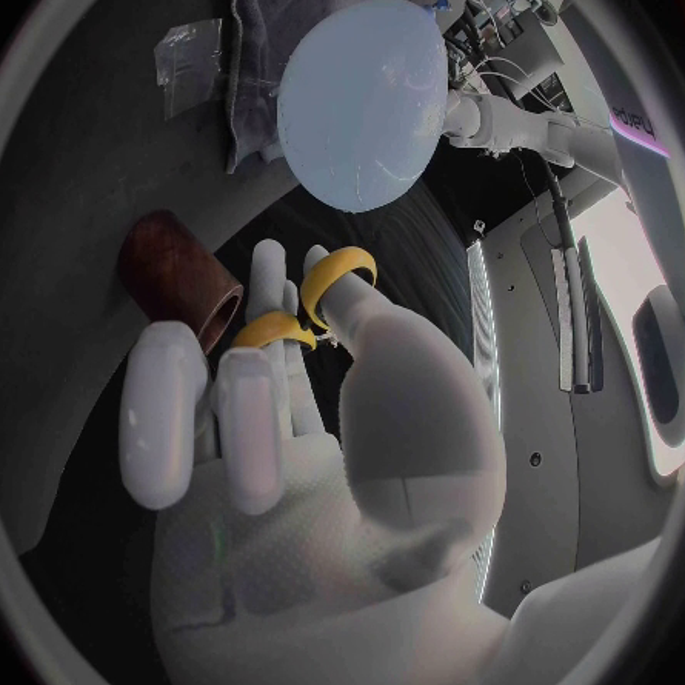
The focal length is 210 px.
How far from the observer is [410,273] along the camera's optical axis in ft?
4.136

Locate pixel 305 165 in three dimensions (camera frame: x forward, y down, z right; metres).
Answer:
(0.172, -0.139, -0.035)

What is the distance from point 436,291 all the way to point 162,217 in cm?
157.0

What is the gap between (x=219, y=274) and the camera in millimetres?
161

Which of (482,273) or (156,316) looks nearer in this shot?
(156,316)

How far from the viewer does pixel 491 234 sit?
211.4cm

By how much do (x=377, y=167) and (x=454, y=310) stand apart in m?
1.660

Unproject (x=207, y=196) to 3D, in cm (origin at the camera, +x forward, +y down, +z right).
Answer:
(19.3, -14.3, -16.3)

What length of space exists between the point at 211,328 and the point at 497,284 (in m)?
2.364

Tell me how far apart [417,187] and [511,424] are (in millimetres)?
1956

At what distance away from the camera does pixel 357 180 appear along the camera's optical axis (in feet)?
0.571

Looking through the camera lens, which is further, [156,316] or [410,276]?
[410,276]

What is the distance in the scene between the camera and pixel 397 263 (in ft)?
3.931

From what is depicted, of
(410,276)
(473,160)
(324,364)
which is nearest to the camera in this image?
(324,364)

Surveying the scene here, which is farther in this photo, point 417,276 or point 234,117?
point 417,276

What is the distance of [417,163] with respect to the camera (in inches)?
6.63

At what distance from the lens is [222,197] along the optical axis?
22.5 cm

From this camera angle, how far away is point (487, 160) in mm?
1722

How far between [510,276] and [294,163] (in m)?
2.316

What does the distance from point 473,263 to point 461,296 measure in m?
0.716

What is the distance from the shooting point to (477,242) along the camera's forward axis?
2229 mm

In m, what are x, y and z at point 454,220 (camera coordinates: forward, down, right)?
(2.242, -1.219, 1.437)

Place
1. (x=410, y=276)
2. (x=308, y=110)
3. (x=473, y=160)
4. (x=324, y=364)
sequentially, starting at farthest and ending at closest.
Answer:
(x=473, y=160)
(x=410, y=276)
(x=324, y=364)
(x=308, y=110)
